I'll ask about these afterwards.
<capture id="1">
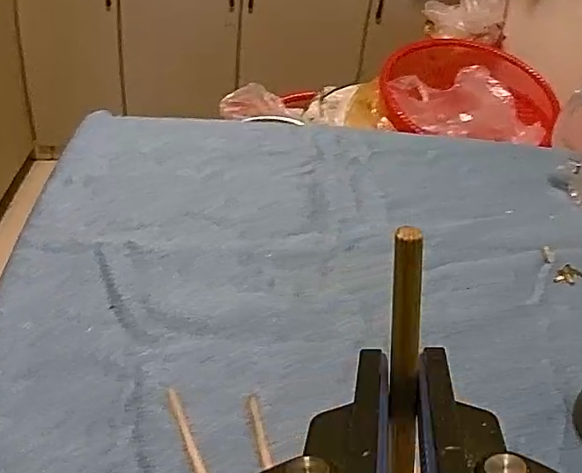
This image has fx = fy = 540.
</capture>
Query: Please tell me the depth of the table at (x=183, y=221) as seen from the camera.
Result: 495 mm
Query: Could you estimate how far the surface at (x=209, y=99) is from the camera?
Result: 1633 mm
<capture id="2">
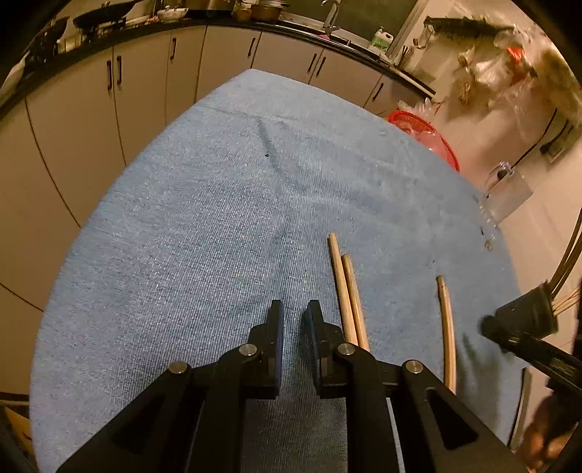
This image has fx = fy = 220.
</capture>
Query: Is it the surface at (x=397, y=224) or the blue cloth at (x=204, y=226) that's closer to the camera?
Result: The blue cloth at (x=204, y=226)
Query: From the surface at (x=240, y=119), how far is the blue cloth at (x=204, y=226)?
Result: 151 mm
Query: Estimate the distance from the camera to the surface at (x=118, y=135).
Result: 653 mm
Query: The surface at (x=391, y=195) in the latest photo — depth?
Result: 233 mm
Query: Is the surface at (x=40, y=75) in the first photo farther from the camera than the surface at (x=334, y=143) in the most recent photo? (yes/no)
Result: Yes
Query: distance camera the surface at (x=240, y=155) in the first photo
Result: 583 mm
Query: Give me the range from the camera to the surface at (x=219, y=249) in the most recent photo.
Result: 133 mm
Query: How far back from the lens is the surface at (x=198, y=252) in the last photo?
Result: 127 mm
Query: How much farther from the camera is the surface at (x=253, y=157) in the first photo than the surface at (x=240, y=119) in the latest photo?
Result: 368 mm
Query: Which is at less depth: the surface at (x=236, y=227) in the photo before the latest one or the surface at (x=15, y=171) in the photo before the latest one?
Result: The surface at (x=236, y=227) in the photo before the latest one
